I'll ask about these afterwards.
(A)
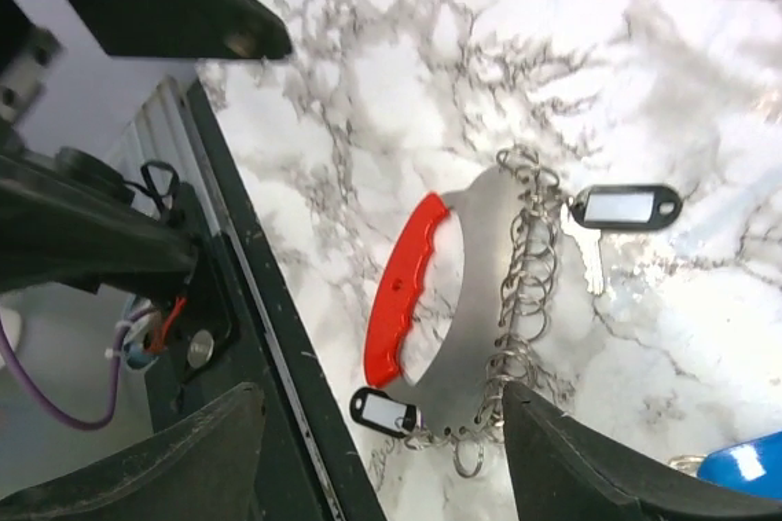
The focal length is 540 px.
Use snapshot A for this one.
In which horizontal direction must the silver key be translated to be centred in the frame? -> Left.
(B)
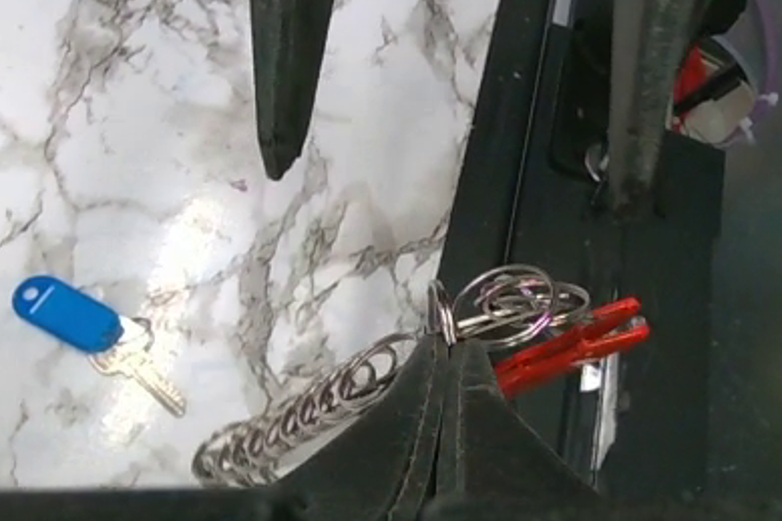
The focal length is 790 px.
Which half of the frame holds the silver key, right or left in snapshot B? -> Left.
